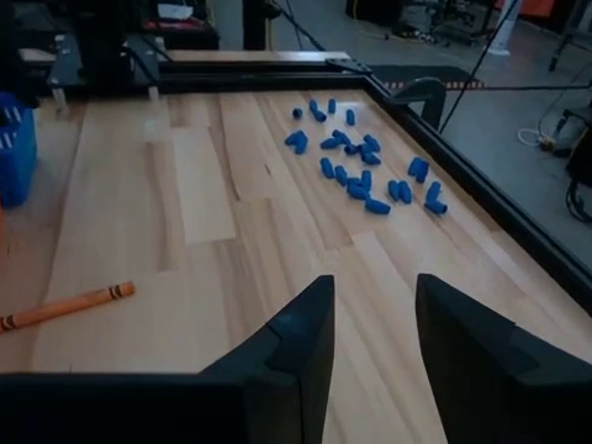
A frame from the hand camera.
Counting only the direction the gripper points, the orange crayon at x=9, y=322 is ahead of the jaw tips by 109 mm.
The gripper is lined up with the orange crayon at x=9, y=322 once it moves 210 mm to the left and 85 mm down.
